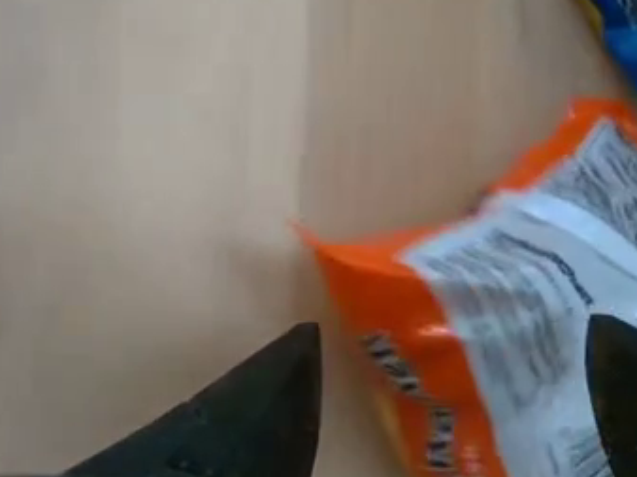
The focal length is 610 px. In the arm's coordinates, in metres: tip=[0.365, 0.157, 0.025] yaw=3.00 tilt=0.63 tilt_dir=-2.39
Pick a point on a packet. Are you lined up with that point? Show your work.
Packet: pixel (524, 366)
Spot straight below the gripper: (427, 351)
Offset right in the picture ≈ 0.023 m
Offset up in the picture ≈ -0.004 m
Picture right, in the arm's axes = (cos(yaw), sin(yaw)) = (cos(3.00), sin(3.00)) = (-0.990, 0.141)
Picture up, in the arm's axes = (-sin(yaw), cos(yaw)) = (-0.141, -0.990)
Move = offset right · picture right + offset up · picture up = 0.023 · (-0.990, 0.141) + (-0.004) · (-0.141, -0.990) = (-0.022, 0.007) m
Goal = tip + move = (0.365, 0.157) + (-0.022, 0.007) = (0.343, 0.164) m
Length of the move = √((-0.022)² + 0.007²) = 0.023 m
Lined up (within 0.02 m)? 0.023 ≥ 0.02, so no
